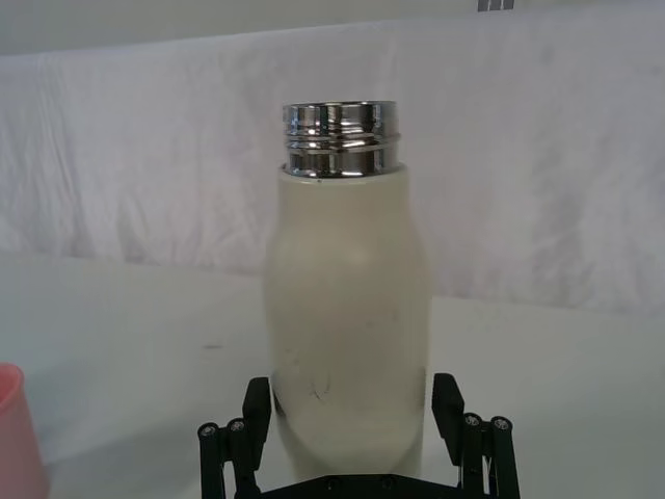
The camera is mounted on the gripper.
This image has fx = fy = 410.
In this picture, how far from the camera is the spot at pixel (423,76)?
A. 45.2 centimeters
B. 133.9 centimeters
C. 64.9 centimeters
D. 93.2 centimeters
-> A
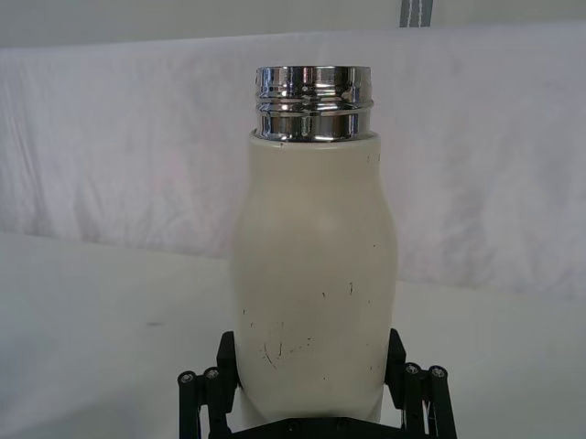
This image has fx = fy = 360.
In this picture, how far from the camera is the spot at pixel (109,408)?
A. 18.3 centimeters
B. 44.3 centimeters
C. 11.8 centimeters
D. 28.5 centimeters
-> D
